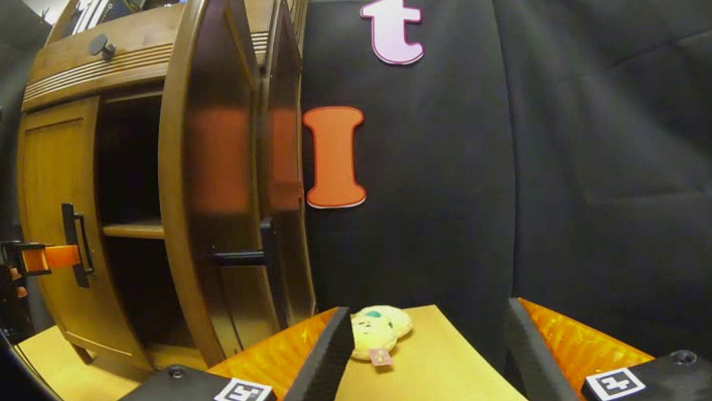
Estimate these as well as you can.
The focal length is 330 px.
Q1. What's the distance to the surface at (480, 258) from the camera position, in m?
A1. 0.926 metres or so.

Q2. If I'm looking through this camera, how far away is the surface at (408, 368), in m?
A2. 0.593 metres or so.

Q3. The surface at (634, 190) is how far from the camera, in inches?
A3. The surface at (634, 190) sits about 20.8 inches away.

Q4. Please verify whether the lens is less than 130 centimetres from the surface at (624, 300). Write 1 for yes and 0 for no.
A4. 1

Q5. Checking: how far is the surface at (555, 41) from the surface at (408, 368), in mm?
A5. My estimate is 1049 millimetres.

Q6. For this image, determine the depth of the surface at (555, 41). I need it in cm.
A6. Looks like 69.8 centimetres.

